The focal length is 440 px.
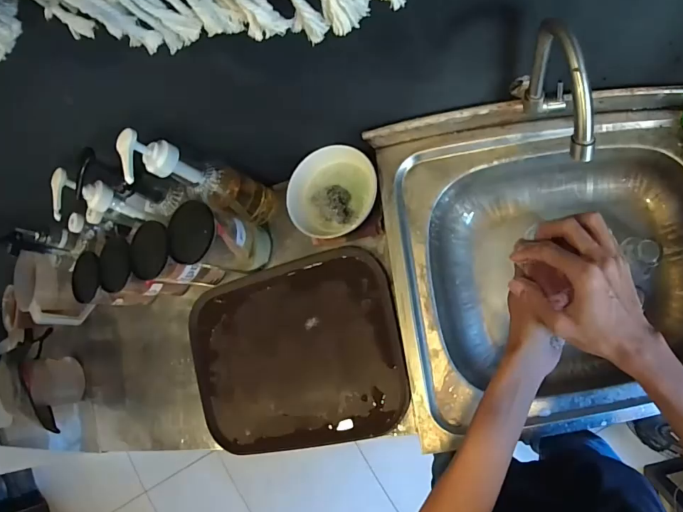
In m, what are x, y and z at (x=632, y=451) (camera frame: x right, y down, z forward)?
(0.854, 0.587, 0.999)

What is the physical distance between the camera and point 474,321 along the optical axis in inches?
28.65

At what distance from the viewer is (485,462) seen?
1.108 feet

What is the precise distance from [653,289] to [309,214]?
2.026 feet

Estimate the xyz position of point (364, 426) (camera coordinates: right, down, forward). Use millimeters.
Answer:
(29, 273, 668)

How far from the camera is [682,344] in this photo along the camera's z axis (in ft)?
1.901

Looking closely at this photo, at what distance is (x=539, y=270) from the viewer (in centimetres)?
35.3

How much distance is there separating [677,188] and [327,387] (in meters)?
0.692

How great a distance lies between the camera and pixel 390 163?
0.697 metres

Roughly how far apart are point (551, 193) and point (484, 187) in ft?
0.431

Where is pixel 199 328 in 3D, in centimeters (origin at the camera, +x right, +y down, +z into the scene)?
(-27.8, 12.8, 80.2)

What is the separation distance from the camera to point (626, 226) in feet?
2.247

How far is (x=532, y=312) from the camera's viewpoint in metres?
0.352

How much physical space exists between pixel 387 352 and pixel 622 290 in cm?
40.8

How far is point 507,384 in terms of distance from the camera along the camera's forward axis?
0.355 meters

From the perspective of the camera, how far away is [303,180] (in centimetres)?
73.4

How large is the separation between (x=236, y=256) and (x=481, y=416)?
539mm

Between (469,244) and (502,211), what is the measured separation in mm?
89
